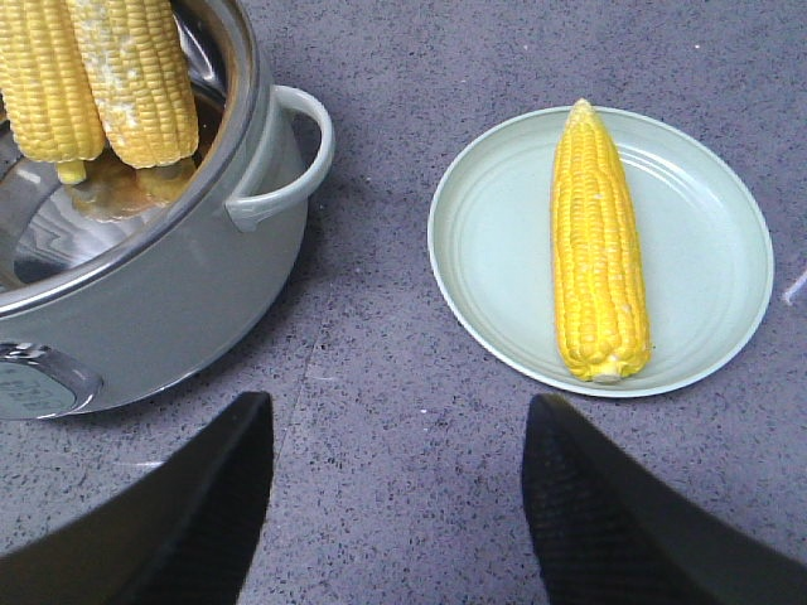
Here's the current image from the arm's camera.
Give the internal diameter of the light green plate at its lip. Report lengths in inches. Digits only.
7.4
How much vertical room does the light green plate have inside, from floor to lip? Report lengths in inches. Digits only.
0.8
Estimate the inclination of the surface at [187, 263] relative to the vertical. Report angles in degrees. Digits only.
4
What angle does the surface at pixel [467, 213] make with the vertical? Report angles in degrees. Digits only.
67
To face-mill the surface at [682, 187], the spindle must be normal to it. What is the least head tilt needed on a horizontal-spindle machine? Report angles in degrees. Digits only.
66
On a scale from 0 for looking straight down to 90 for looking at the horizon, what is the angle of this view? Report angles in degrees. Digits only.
26
